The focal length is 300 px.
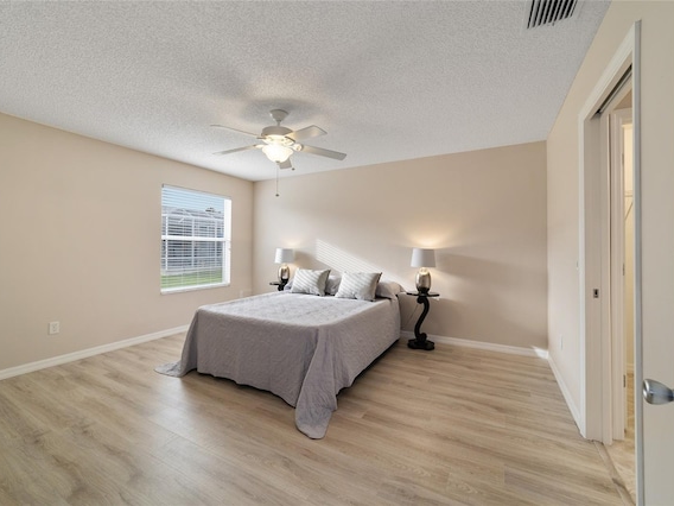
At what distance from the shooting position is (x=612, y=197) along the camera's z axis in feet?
6.14

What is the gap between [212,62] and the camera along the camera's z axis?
202cm

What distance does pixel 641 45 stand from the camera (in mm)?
1139

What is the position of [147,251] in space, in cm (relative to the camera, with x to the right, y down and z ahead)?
(-255, -2, 399)

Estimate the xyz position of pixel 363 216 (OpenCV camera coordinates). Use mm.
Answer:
(406, -546, 4447)

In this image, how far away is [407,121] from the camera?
9.53 feet

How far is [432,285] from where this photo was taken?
3961mm

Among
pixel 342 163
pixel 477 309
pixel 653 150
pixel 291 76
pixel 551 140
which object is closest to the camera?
pixel 653 150

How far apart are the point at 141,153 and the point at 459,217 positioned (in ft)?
13.9

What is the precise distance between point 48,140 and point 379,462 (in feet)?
14.0

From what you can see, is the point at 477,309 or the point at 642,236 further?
the point at 477,309

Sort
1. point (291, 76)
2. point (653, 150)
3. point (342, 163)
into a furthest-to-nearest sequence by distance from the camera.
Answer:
point (342, 163)
point (291, 76)
point (653, 150)

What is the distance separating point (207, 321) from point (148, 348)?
144cm

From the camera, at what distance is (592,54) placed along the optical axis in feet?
5.84

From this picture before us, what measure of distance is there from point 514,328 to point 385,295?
5.14ft

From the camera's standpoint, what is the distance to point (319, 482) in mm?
1577

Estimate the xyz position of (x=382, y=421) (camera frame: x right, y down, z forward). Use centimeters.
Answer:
(33, 122, 214)

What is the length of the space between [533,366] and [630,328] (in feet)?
2.97

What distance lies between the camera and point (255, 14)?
1.60 metres

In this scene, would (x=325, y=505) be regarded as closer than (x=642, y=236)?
No

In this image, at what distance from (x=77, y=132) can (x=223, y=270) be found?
2683 millimetres

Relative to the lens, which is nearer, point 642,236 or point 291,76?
point 642,236

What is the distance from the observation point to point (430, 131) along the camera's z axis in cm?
313
